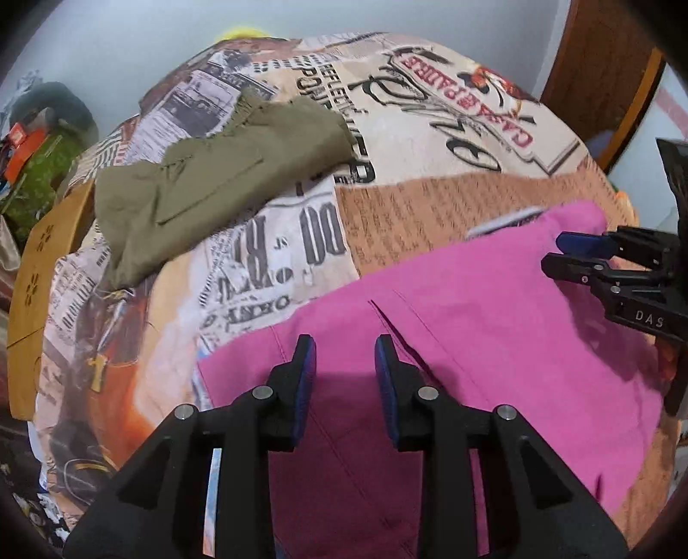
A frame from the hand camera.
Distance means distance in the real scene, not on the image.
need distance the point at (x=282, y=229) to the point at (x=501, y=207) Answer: ~199mm
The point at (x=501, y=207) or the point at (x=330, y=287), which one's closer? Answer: the point at (x=330, y=287)
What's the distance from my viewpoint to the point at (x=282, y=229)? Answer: ~197mm
